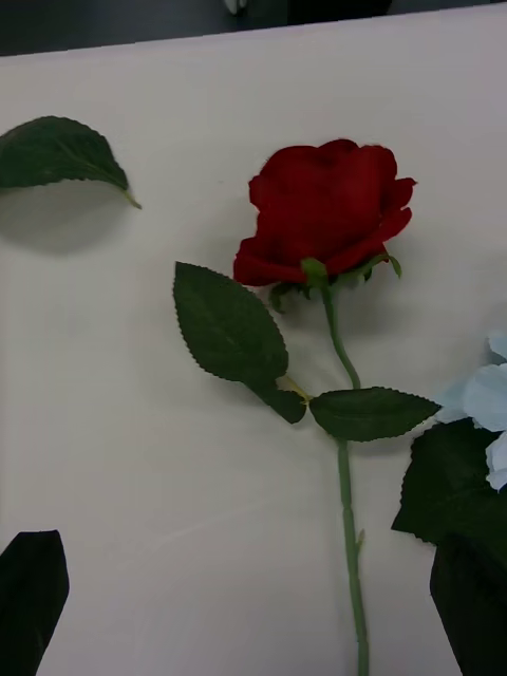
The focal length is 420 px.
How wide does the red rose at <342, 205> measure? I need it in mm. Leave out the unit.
74

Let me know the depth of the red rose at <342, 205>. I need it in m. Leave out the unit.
0.177

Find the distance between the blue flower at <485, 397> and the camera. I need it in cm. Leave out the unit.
18.4

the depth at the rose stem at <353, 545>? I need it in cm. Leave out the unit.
21.5

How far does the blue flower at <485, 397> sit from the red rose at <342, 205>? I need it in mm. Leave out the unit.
107

